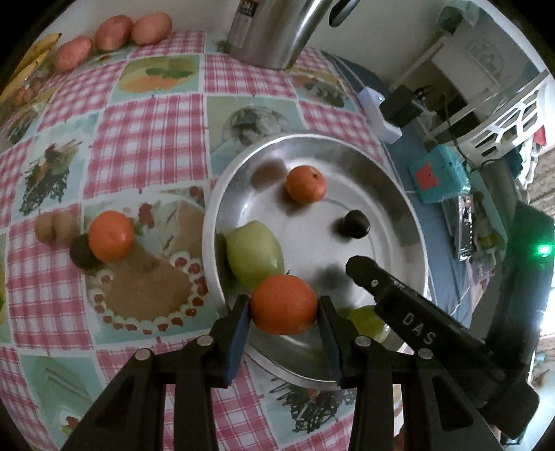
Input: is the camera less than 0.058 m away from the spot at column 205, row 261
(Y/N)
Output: N.
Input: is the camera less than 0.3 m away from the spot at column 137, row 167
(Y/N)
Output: Y.
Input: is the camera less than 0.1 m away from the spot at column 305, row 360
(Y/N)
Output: N.
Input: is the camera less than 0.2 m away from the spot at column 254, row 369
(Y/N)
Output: Y.
